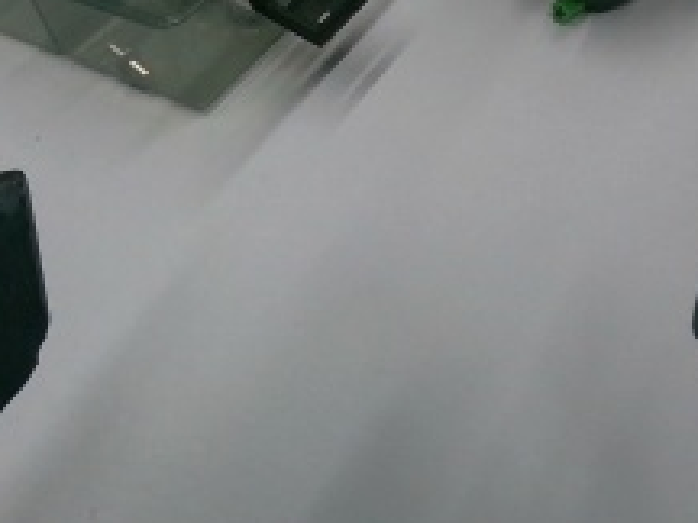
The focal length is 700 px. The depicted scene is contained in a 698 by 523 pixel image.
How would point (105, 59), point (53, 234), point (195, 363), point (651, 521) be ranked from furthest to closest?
1. point (105, 59)
2. point (53, 234)
3. point (195, 363)
4. point (651, 521)

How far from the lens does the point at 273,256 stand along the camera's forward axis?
16.9 cm

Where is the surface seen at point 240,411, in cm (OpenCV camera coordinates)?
(-2.3, 3.1, 14.7)

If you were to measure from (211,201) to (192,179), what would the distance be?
1.1 centimetres

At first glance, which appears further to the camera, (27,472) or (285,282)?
(285,282)

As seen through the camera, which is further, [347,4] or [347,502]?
[347,4]

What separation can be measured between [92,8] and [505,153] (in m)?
0.117

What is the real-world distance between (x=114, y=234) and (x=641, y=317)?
0.417ft

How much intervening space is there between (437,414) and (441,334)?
0.018 meters

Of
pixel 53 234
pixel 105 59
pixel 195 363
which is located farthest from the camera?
pixel 105 59

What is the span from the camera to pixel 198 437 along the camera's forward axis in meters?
0.144

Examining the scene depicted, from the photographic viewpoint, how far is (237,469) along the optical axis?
14.0cm

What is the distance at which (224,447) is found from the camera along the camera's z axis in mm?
143

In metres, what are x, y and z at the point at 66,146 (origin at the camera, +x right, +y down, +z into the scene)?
(-0.084, -0.034, 0.203)

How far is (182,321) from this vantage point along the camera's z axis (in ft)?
0.531

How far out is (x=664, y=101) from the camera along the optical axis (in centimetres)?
18.2

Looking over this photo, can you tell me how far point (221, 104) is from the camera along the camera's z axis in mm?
205

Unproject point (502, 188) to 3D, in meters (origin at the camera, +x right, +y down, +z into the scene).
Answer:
(0.037, -0.018, 0.172)

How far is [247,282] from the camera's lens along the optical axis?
0.166m

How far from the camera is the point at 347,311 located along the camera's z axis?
158mm

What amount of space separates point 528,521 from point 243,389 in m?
0.062

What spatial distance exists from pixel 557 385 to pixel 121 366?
0.307ft
